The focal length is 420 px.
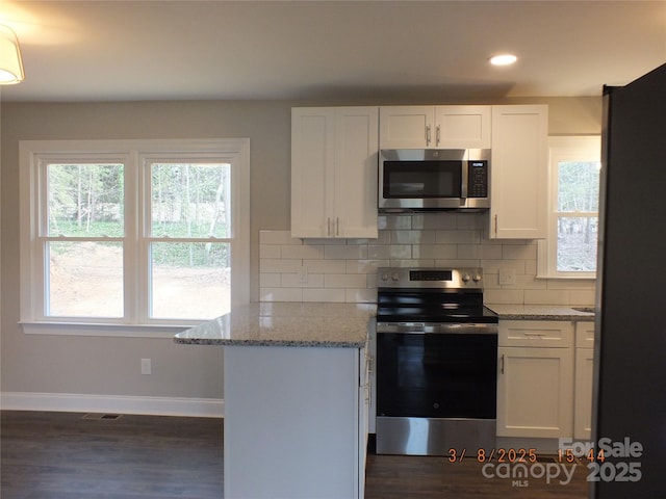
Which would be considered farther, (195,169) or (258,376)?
(195,169)

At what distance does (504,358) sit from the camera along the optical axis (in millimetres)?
2537

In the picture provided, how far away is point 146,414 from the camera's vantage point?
3102 millimetres

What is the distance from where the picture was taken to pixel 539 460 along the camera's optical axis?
255 centimetres

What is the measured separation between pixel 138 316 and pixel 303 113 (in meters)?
1.93

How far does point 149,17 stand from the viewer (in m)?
1.88

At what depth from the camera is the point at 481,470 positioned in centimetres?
240

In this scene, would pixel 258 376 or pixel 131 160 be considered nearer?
pixel 258 376

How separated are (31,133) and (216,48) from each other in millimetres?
1912

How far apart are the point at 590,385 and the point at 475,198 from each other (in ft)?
4.39

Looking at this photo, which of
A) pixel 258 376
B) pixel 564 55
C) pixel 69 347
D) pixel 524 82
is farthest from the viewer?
pixel 69 347

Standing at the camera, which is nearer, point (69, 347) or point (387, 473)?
point (387, 473)

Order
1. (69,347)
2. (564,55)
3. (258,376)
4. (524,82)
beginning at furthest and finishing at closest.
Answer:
(69,347) → (524,82) → (564,55) → (258,376)

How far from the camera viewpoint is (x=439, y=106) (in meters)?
2.69

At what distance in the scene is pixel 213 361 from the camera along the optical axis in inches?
122

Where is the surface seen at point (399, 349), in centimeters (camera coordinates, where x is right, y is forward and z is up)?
(39, 250, -60)

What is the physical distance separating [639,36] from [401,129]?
127 centimetres

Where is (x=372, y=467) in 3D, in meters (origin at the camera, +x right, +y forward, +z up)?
(0.22, 2.40, -1.25)

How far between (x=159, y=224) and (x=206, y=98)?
0.99m

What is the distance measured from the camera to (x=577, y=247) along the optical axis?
297cm

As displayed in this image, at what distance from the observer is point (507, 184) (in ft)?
8.79

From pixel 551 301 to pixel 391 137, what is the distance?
1.62 metres

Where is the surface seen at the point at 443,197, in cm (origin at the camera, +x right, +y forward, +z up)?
(70, 264, 33)
